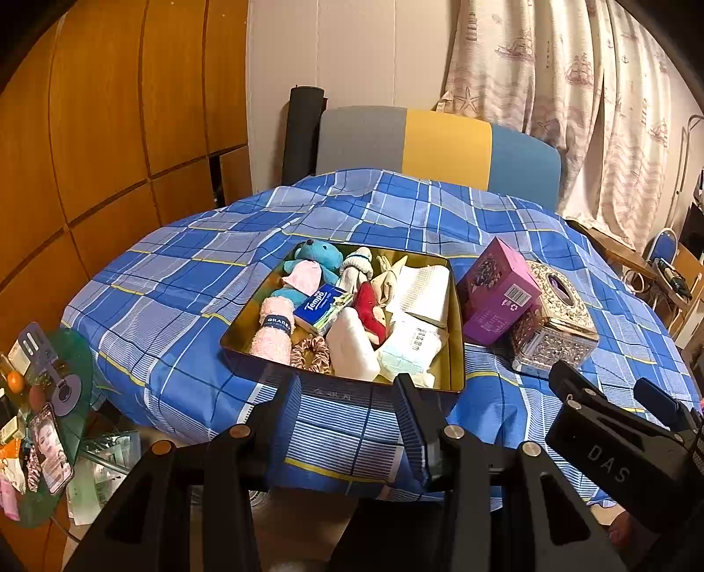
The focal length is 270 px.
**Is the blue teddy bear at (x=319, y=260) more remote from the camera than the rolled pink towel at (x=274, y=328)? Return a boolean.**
true

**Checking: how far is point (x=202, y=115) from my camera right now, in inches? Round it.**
approximately 34in

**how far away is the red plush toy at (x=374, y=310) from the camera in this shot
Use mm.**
approximately 346mm

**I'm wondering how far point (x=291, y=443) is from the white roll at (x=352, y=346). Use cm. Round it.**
approximately 12cm

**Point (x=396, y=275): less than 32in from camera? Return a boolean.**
true

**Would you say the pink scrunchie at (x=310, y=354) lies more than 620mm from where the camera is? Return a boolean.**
false

